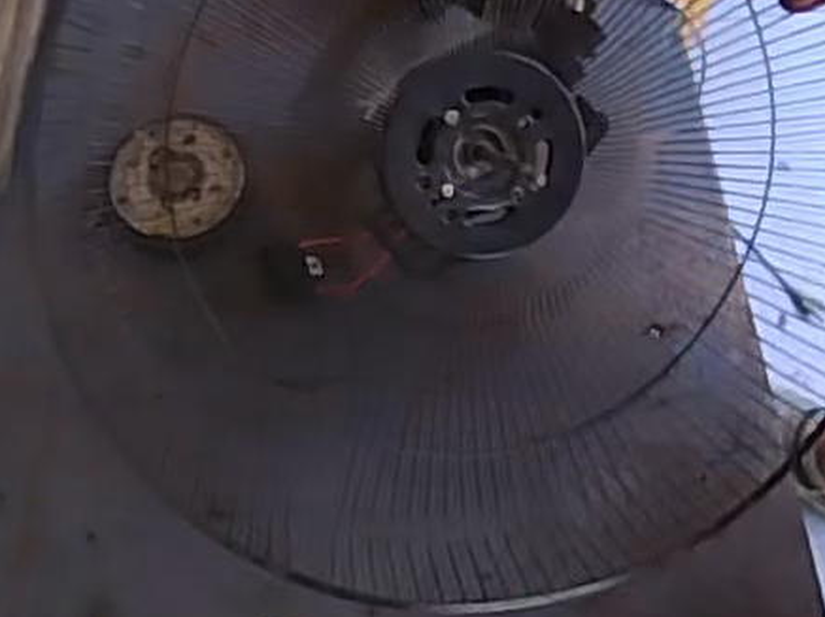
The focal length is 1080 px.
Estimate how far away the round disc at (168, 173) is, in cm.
72.5
